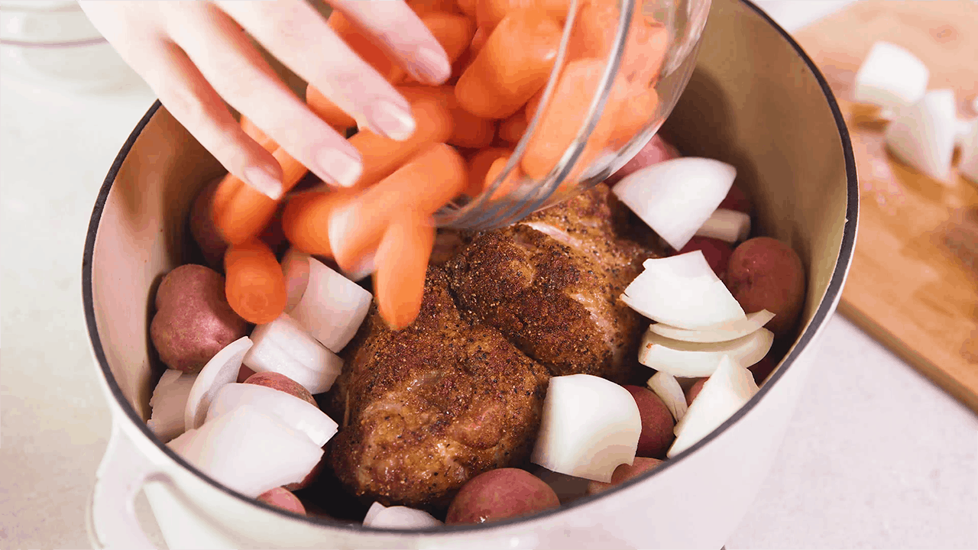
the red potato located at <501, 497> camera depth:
39.2 cm
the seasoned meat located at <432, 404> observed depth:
43.3 cm
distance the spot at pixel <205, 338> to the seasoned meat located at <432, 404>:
10.2 cm
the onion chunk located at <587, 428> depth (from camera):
41.7 cm
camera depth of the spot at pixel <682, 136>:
54.9 cm
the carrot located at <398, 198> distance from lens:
41.1 cm
